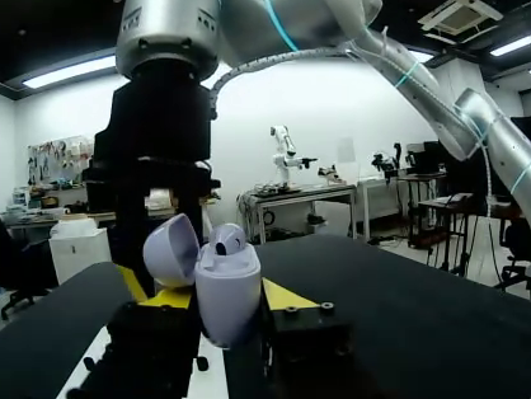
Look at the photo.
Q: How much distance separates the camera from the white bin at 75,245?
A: 1847 millimeters
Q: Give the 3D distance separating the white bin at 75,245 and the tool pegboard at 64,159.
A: 1606 millimeters
